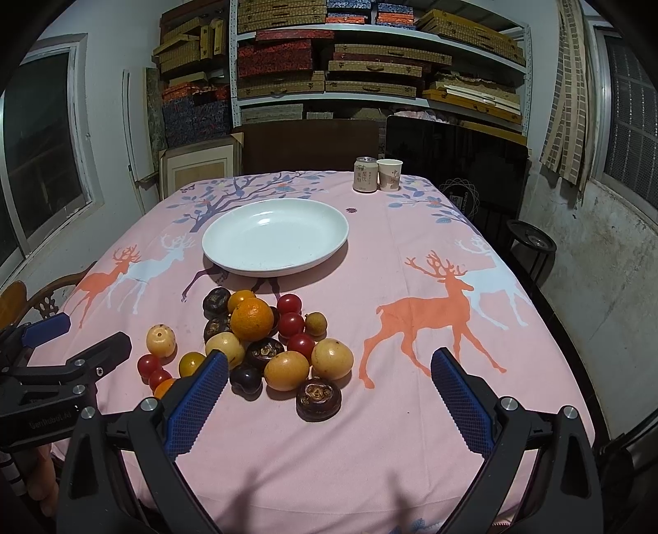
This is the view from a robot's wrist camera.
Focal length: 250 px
Let me know the depth of the empty white plate at (276,235). Reply in plain English. The depth is 45.6 centimetres.
Is the paper cup at (389,175) less than 80 centimetres away from where the picture was taken? yes
Estimate the camera's range to the drink can at (365,175). Reply in plain English. 62.1 centimetres, roughly.
Tell me the distance from the camera to the surface at (528,199). Reply in plain English. 130.8 centimetres, roughly.
Estimate the distance between the camera and the surface at (313,443). Reply in plain English. It's 19.0 centimetres away.
